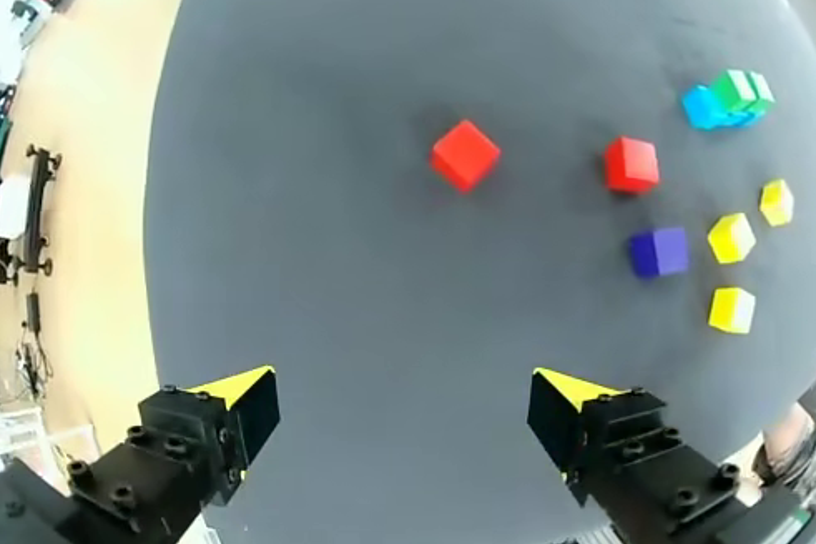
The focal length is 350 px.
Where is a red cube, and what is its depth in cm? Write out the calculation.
Position in the image: (467, 155)
Endpoints: (442, 135), (485, 177)
Size in the image = sqrt((485 - 442)^2 + (177 - 135)^2) = 60 px
Physical size: about 3.7 cm
Distance = focal length * physical size / size in the image = 350 * 3.7 / 60 = 21.6 cm
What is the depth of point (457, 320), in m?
0.22
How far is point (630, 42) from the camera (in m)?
0.24
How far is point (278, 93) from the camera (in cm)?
25.3
